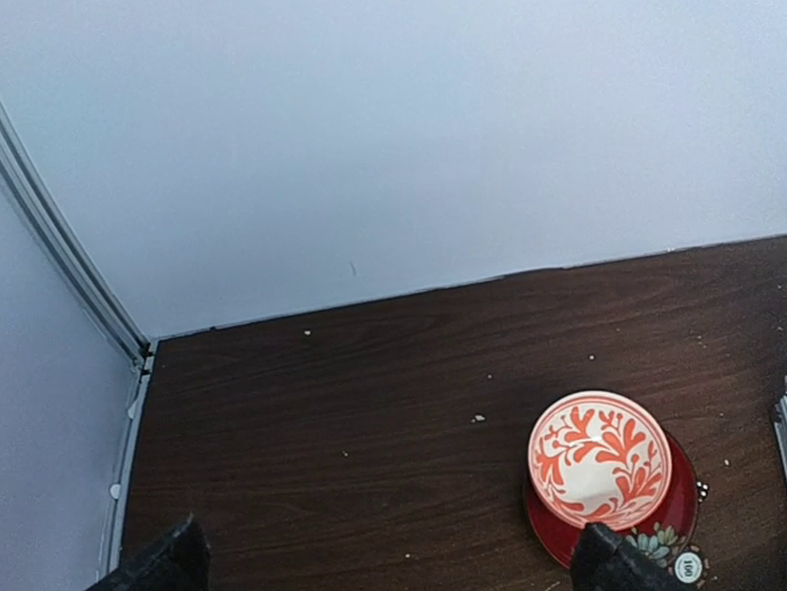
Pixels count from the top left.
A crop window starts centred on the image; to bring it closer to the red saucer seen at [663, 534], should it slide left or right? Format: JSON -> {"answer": "right"}
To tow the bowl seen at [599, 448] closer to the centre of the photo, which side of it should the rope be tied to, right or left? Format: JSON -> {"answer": "left"}
